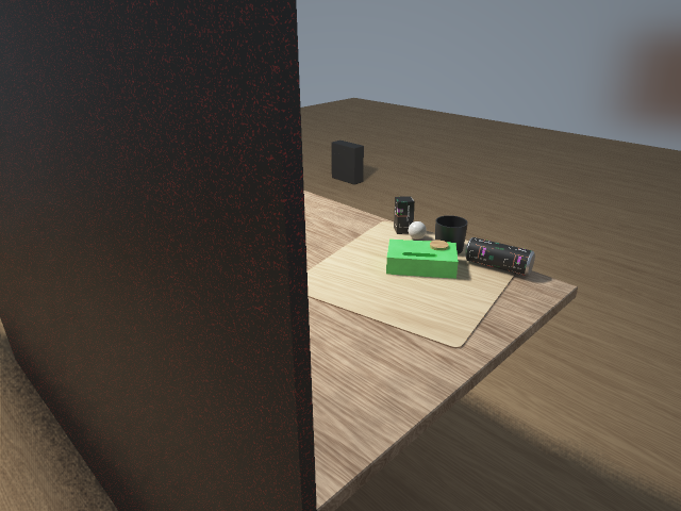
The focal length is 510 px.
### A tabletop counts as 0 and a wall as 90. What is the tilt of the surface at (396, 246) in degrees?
0

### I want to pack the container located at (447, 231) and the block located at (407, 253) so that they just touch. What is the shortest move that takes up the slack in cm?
1.4

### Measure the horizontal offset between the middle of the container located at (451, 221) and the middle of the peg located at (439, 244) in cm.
8.0

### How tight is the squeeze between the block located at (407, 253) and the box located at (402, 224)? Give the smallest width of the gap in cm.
11.5

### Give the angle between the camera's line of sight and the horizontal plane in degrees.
27

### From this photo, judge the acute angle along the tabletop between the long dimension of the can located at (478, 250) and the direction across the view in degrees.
33

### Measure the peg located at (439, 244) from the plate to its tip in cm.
0.7

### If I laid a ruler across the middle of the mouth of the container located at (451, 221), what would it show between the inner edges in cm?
6.5

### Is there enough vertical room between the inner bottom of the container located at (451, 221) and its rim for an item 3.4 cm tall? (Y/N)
Y

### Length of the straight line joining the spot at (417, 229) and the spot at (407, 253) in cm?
14.1

